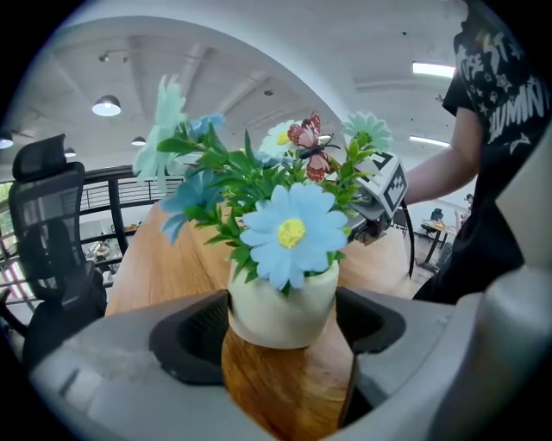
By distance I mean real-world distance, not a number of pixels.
Pixel (252,133) and pixel (288,110) are 2.29 m apart.
Pixel (396,197) is at a depth of 0.15 m.
Measured from the camera, pixel (276,303) is 0.08 m away.
Pixel (391,189) appears at a camera distance of 0.14 m.
The direct distance between pixel (241,115) and pixel (396,197) works out to 5.66 m.
In camera coordinates, pixel (252,133) has a depth of 5.17 m.
